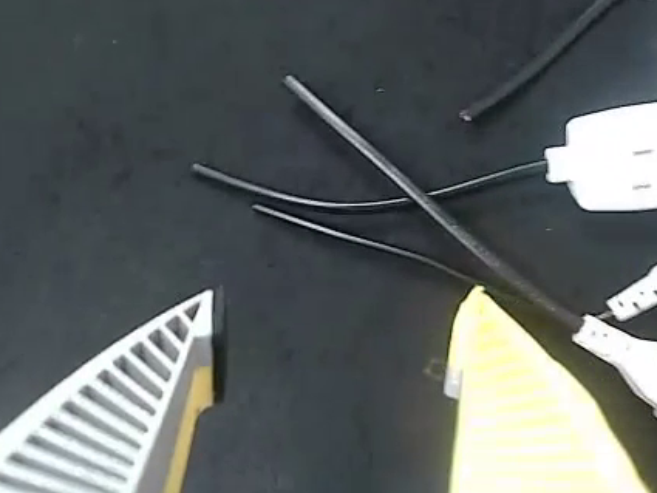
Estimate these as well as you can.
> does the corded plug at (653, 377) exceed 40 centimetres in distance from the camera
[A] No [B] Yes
A
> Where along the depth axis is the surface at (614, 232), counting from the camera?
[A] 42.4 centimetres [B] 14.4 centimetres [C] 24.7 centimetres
C
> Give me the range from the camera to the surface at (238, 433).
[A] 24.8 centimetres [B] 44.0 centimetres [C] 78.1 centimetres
A
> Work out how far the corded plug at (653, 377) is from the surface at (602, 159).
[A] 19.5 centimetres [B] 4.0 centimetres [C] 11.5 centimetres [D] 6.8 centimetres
D
